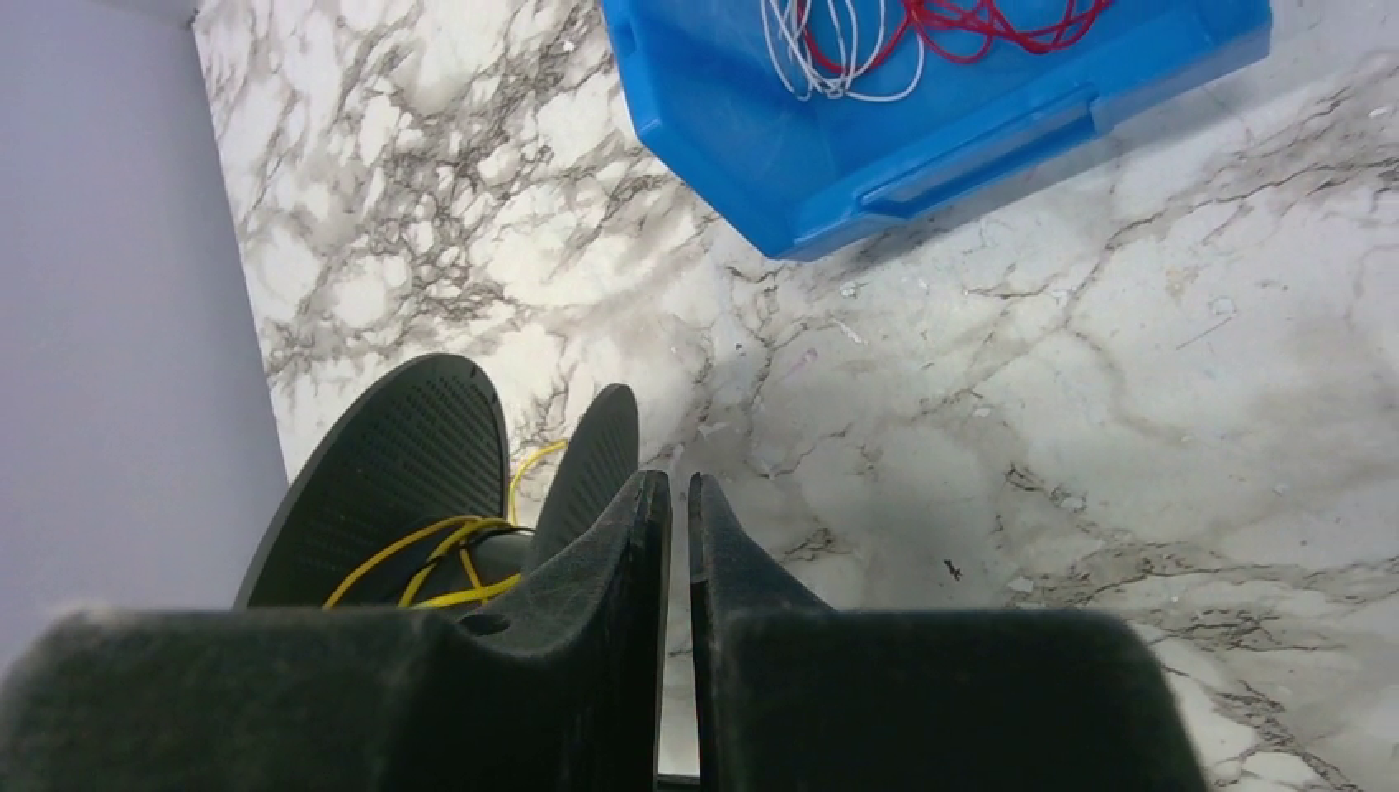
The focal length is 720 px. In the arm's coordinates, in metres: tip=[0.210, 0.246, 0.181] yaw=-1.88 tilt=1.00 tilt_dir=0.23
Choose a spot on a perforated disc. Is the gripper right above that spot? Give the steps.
Perforated disc: pixel (405, 466)
Spot straight below the gripper: (963, 425)
Error right in the picture ~ -0.115 m
Error up in the picture ~ -0.005 m
Picture right, in the arm's axes = (cos(yaw), sin(yaw)) = (cos(-1.88), sin(-1.88)) = (-0.304, -0.953)
Picture up, in the arm's axes = (-sin(yaw), cos(yaw)) = (0.953, -0.304)
Move = error right * picture right + error up * picture up = -0.115 * (-0.304, -0.953) + (-0.005) * (0.953, -0.304) = (0.030, 0.111) m
Target = tip + move = (0.210, 0.246) + (0.030, 0.111) = (0.240, 0.357) m
Length of the move = sqrt(0.030**2 + 0.111**2) = 0.115 m
Lined up (within 0.02 m)? 0.115 >= 0.02, so no
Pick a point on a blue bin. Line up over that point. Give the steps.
Blue bin: pixel (939, 136)
Spot straight below the gripper: (963, 425)
Error right in the picture ~ 0.012 m (measured in the arm's xy plane; from this camera angle, the point appears left of the landing spot)
Error up in the picture ~ 0.095 m
Picture right, in the arm's axes = (cos(yaw), sin(yaw)) = (cos(-1.88), sin(-1.88)) = (-0.304, -0.953)
Picture up, in the arm's axes = (-sin(yaw), cos(yaw)) = (0.953, -0.304)
Move = error right * picture right + error up * picture up = 0.012 * (-0.304, -0.953) + 0.095 * (0.953, -0.304) = (0.087, -0.040) m
Target = tip + move = (0.210, 0.246) + (0.087, -0.040) = (0.297, 0.206) m
Length of the move = sqrt(0.087**2 + (-0.040)**2) = 0.096 m
Already lined up (within 0.02 m)? 0.096 >= 0.02, so no
